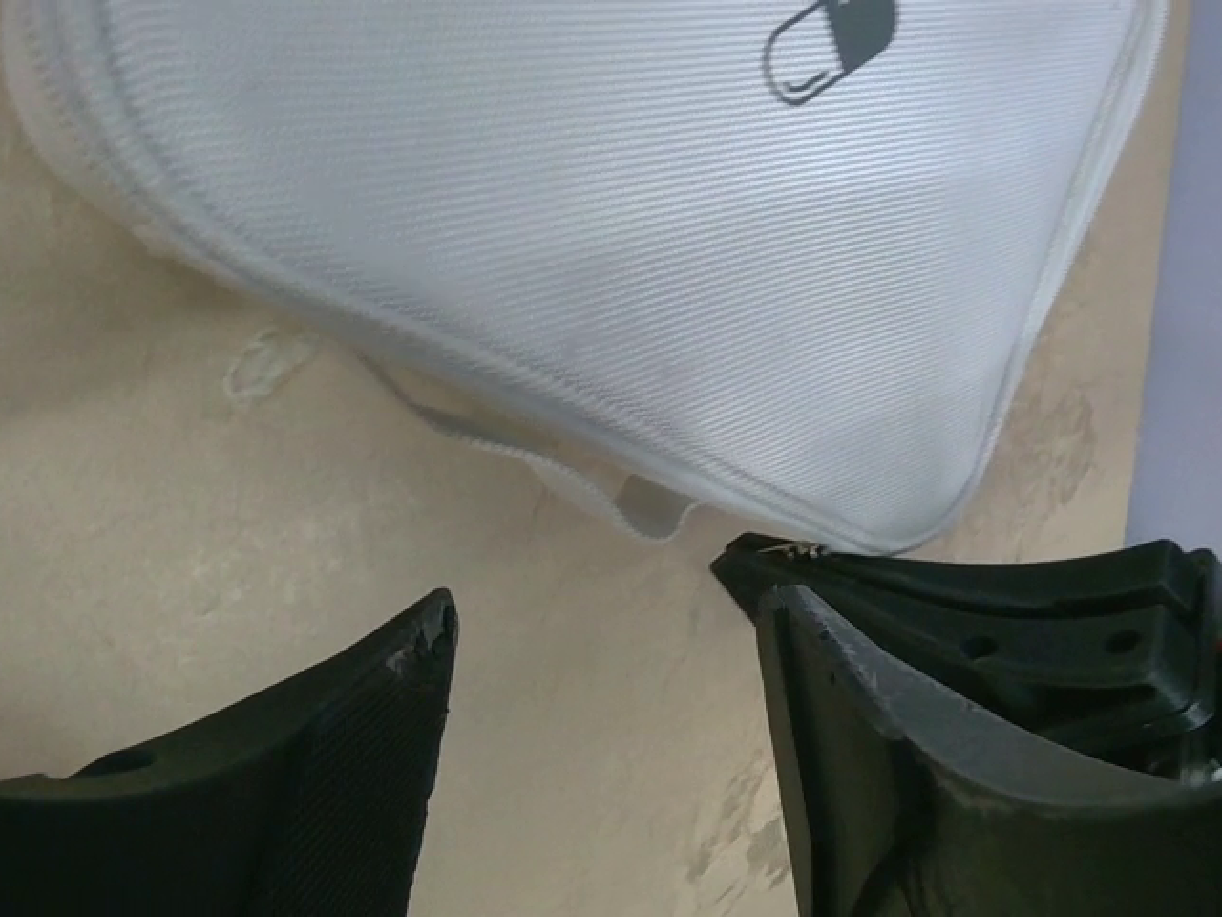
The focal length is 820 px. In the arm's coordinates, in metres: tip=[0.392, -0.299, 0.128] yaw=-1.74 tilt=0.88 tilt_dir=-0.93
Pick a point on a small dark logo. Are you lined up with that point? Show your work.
Small dark logo: at (820, 46)
Going straight down, the gripper lands at: (380, 479)
Error right in the image ≈ 0.068 m
Error up in the image ≈ 0.106 m
Image right, in the arm's axes = (cos(yaw), sin(yaw)) = (cos(-1.74), sin(-1.74)) = (-0.168, -0.986)
Image up, in the arm's axes = (-sin(yaw), cos(yaw)) = (0.986, -0.168)
Move = error right · image right + error up · image up = 0.068 · (-0.168, -0.986) + 0.106 · (0.986, -0.168) = (0.093, -0.085) m
Target = tip + move = (0.392, -0.299) + (0.093, -0.085) = (0.485, -0.384) m
Distance to move = √(0.093² + (-0.085)²) = 0.126 m
Lined up (within 0.02 m)? 0.126 ≥ 0.02, so no
